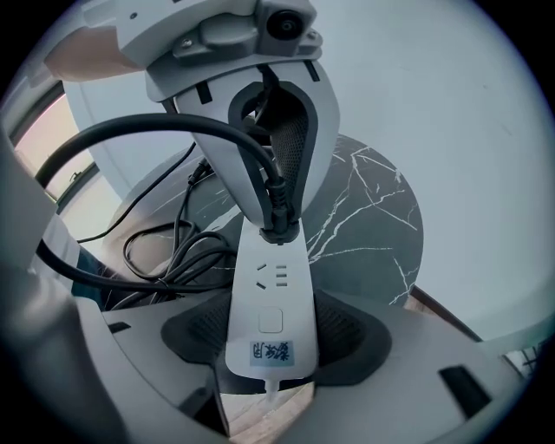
What's the depth to the spot at pixel (x=247, y=146)?
Answer: approx. 6.2 centimeters
Of the plug at (x=278, y=227) and the power strip at (x=269, y=299), which is a longer way from the camera?
Answer: the plug
How far does the camera sit from the spot at pixel (x=387, y=294)?
Answer: approx. 9.2 centimeters
Please give distance of the spot at pixel (x=247, y=146) from the plug at (x=278, y=227).
Answer: approx. 6.1 centimeters
More than 52 centimeters between the camera and the spot at pixel (x=391, y=173)? Return a boolean.
Answer: false
Check: the spot at pixel (x=206, y=199) nearer than 11 centimeters to camera? Return a boolean.
Answer: false
